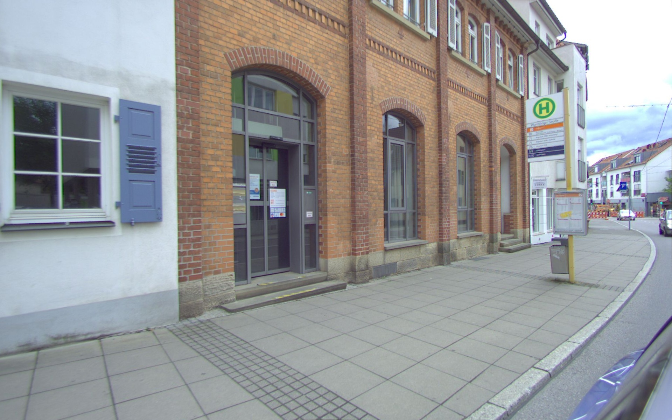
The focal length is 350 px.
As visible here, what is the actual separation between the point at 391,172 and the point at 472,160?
4139 millimetres

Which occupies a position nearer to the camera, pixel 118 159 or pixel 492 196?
pixel 118 159

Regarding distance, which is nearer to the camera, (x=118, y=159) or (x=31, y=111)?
(x=118, y=159)

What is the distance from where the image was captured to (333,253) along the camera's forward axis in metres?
6.51

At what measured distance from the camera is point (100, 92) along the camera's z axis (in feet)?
12.5

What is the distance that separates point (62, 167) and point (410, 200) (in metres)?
7.37

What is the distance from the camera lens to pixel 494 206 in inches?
459

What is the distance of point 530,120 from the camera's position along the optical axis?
25.5 feet

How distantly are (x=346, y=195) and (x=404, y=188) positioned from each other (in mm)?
2377

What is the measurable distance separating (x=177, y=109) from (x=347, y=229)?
3668mm

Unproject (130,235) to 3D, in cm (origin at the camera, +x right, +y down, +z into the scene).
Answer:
(-230, 33, 397)

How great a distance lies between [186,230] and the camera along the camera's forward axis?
4481mm

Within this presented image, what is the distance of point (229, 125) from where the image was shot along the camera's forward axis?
16.7 feet

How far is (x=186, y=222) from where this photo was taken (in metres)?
4.50

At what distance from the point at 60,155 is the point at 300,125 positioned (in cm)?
359

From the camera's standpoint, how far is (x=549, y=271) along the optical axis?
8.10 metres

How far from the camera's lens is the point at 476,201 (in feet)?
37.5

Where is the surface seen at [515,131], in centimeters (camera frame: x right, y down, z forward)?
(714, -279, 1349)

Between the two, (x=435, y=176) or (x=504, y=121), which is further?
(x=504, y=121)

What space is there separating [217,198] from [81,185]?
1584 mm

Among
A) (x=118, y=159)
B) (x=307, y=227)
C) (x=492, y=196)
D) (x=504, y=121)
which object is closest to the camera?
(x=118, y=159)

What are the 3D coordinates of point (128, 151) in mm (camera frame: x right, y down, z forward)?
(-2289, -599, 3926)

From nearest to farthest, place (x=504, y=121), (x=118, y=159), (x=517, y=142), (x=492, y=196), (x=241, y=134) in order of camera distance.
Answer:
(x=118, y=159) < (x=241, y=134) < (x=492, y=196) < (x=504, y=121) < (x=517, y=142)
